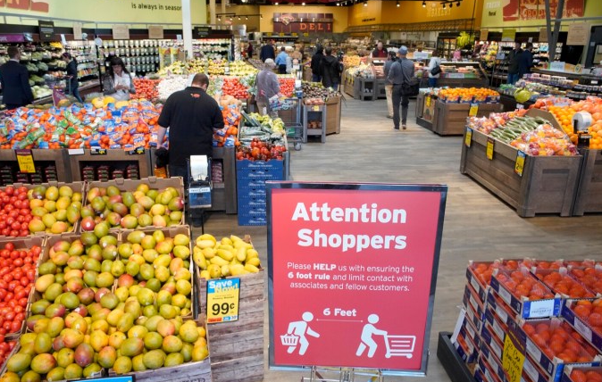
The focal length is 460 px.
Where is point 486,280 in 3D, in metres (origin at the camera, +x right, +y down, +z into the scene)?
(1.13, 0.55, 2.88)

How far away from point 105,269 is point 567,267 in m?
2.93

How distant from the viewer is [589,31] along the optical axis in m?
13.1

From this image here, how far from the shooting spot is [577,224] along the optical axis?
5.71 m

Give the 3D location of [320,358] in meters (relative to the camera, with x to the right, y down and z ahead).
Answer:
(0.08, 0.66, 1.85)

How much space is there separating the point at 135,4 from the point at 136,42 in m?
1.46

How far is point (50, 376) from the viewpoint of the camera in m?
2.12

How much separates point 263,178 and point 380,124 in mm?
6829

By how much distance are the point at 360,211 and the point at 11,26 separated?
11.5 m

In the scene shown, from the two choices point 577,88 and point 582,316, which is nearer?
point 582,316

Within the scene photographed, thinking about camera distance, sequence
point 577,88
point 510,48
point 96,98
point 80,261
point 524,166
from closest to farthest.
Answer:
1. point 80,261
2. point 524,166
3. point 96,98
4. point 577,88
5. point 510,48

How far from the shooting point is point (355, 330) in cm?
182

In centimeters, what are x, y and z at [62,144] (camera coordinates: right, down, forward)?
(-282, -55, 541)

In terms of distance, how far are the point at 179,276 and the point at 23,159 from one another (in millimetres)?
3612

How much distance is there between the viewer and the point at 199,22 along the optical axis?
62.7 feet

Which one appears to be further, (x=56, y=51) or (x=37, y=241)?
(x=56, y=51)

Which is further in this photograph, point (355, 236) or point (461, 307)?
point (461, 307)

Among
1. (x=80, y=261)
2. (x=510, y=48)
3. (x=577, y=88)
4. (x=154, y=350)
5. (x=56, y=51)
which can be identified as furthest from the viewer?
(x=510, y=48)

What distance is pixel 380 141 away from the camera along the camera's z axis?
984cm

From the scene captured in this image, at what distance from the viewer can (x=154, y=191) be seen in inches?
146

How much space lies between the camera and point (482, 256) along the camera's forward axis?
4.86m

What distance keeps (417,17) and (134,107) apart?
24074 millimetres

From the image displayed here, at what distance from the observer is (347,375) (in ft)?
6.31
